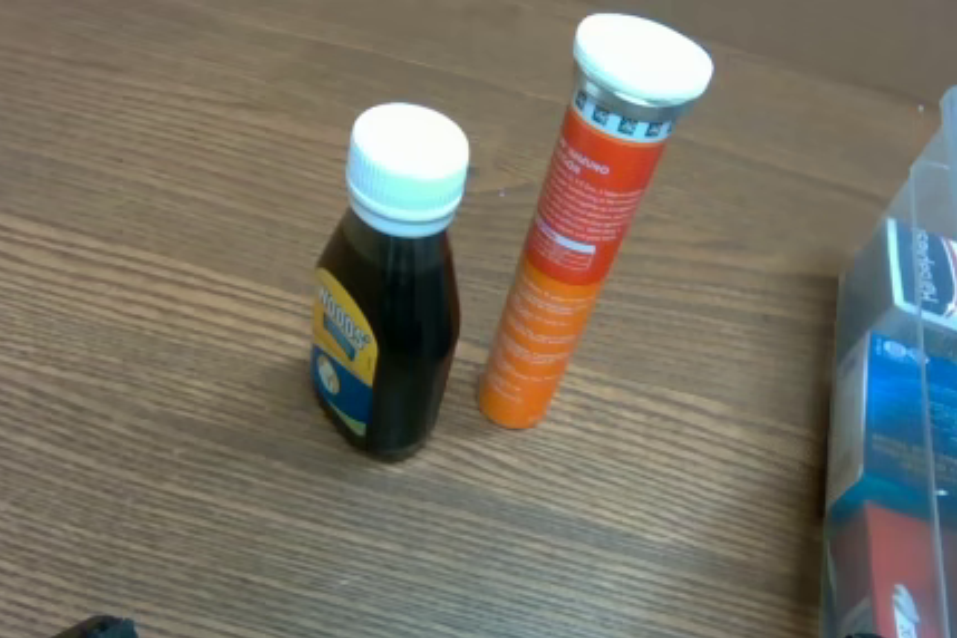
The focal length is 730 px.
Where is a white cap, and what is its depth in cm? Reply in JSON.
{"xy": [407, 163], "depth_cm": 17.2}
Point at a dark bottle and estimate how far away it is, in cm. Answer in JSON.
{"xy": [387, 300], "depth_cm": 19.9}
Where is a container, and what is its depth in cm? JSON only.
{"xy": [645, 68], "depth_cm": 16.9}
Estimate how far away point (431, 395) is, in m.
0.23
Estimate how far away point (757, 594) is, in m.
0.25
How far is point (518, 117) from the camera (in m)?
0.41
